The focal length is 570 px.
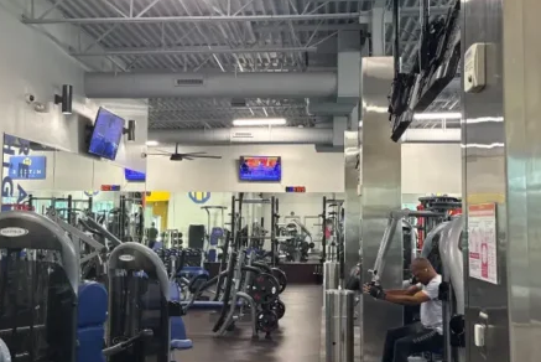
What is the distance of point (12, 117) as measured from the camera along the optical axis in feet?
27.8

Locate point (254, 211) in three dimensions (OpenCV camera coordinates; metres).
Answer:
(-0.47, 0.90, 16.84)

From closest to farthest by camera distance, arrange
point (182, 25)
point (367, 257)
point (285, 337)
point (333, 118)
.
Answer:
point (367, 257) → point (285, 337) → point (182, 25) → point (333, 118)

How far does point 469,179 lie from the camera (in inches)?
72.5

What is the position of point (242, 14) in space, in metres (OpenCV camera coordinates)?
(-0.45, -2.64, 9.25)

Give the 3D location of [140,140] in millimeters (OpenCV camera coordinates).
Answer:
(-3052, -935, 13595)

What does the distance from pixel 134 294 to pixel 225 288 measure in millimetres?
4394

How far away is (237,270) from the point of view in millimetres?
9020

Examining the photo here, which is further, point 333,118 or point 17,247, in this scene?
point 333,118

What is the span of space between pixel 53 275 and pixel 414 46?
932 cm

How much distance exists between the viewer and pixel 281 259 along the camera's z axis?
16.7 meters

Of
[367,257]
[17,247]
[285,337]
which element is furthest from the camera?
[285,337]

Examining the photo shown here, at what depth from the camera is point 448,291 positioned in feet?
11.6

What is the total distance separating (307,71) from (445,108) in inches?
236

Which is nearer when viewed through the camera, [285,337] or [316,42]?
[285,337]

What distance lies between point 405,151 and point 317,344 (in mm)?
10684

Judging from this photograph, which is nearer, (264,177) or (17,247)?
(17,247)

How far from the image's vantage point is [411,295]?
4.97m

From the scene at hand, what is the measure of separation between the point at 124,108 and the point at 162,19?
533 cm

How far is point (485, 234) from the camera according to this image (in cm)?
167

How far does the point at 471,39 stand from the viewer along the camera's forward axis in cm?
185

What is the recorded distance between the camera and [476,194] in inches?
69.7

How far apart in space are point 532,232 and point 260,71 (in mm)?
10382
